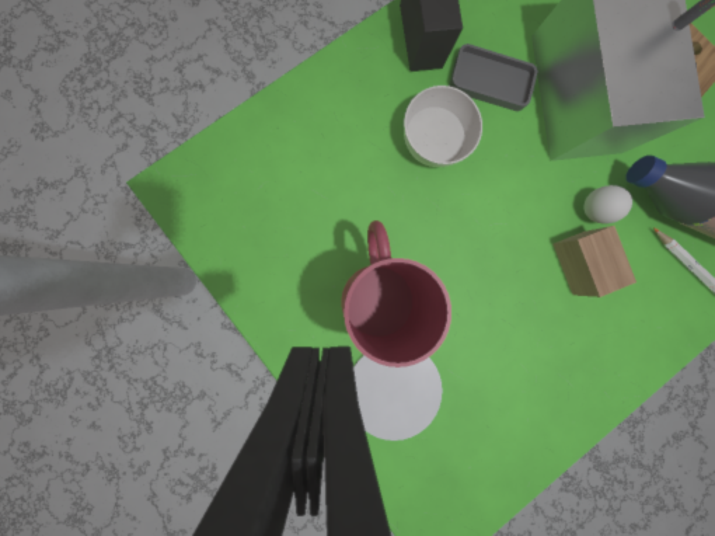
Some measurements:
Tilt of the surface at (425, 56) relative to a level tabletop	90 deg
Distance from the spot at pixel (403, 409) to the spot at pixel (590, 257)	24 cm
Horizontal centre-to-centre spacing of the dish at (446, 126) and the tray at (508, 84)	9 cm
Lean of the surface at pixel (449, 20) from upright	89 deg
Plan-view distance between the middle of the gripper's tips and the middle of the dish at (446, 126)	22 cm
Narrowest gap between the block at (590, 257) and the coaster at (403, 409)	17 cm
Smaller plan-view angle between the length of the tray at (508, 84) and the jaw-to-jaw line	15 deg
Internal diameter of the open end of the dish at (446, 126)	8 cm
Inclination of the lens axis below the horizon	85 deg
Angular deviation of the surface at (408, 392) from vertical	90 deg
